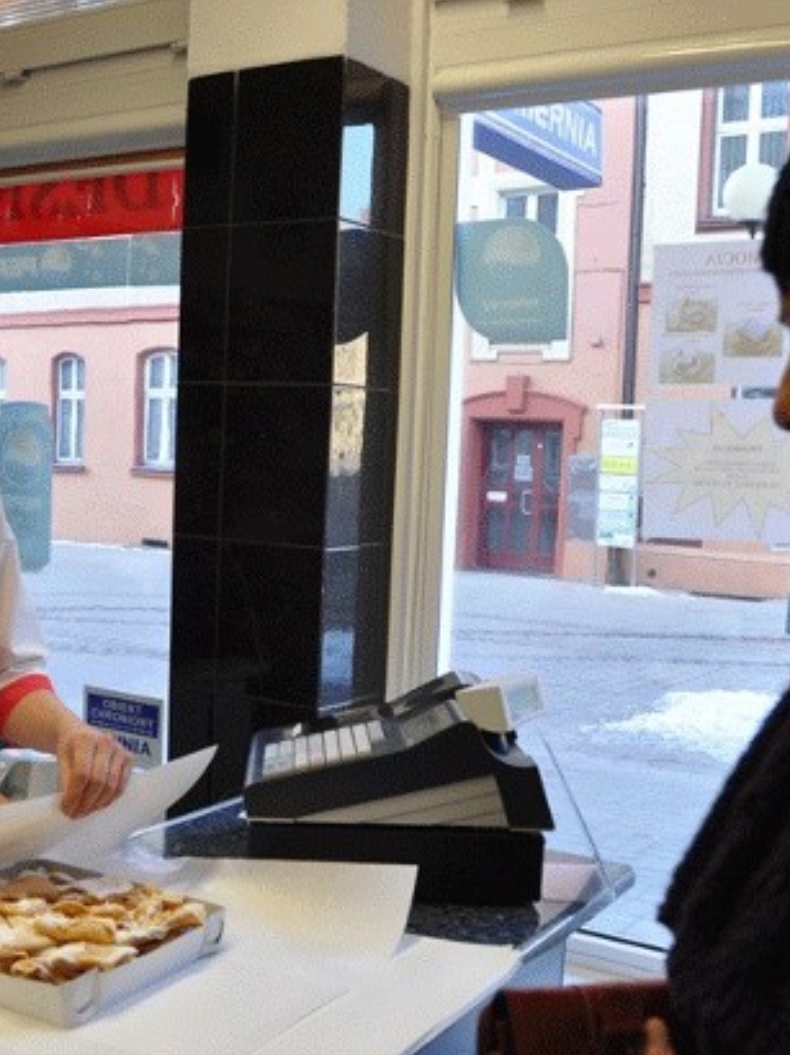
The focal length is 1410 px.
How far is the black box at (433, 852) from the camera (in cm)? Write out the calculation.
Opposite edges: (249, 852), (545, 862)
Physical size: about 31.3 cm
Apparent size = sqrt((545 - 249)^2 + (862 - 852)^2) = 296 px
Depth = focal length * physical size / apparent size = 1410 * 31.3 / 296 = 149.1 cm
